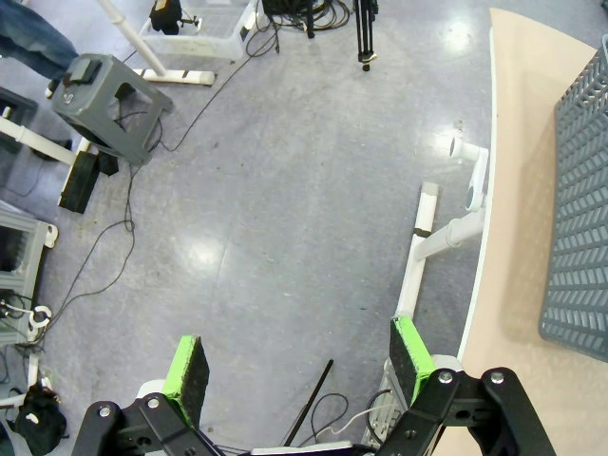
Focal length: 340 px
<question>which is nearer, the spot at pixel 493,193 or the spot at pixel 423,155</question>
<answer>The nearer one is the spot at pixel 493,193.</answer>
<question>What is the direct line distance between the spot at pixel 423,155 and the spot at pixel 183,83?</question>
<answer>Straight line: 3.5 feet.</answer>
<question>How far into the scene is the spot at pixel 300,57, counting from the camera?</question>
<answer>Roughly 4.4 feet from the viewpoint.</answer>
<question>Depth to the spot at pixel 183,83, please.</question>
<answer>Somewhere near 4.6 feet.</answer>
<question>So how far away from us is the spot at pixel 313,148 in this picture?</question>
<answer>The camera is 4.2 feet from the spot at pixel 313,148.</answer>
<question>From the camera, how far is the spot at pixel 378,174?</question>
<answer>Its depth is about 4.0 feet.</answer>
